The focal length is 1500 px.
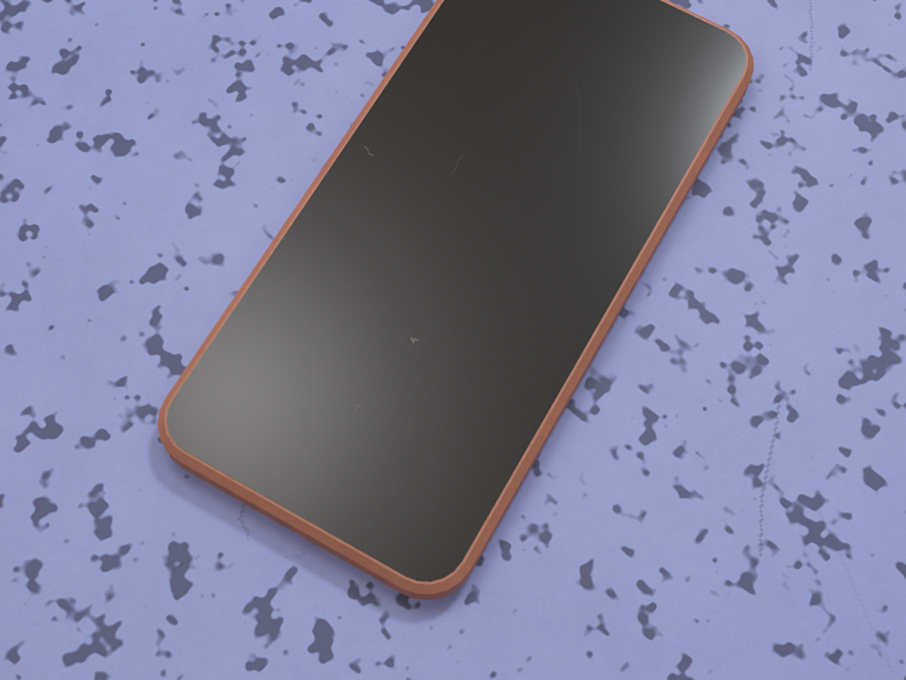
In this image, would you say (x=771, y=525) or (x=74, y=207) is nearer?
(x=771, y=525)

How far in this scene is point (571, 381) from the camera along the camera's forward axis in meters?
0.294

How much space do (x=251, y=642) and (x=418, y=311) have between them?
2.83 inches

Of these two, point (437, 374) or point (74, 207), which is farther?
point (74, 207)

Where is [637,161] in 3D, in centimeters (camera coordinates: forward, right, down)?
(31.2, 3.9, -3.7)

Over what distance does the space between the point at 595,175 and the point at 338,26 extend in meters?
0.069

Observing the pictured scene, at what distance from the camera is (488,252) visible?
30.3cm

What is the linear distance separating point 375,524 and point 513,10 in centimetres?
11.8

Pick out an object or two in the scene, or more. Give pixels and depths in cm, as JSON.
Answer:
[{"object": "phone", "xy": [454, 276], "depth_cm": 30.1}]

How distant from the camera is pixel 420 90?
0.317m

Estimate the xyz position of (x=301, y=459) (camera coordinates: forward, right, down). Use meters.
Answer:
(0.287, -0.029, 0.023)

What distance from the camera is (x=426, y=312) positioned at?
11.75 inches

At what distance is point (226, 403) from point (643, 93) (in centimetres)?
11.0

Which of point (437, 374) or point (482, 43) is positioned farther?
point (482, 43)

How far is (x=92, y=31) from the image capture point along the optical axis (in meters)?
0.331

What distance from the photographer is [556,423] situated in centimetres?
29.7

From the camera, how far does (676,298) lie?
309mm

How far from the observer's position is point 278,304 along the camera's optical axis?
29.8cm
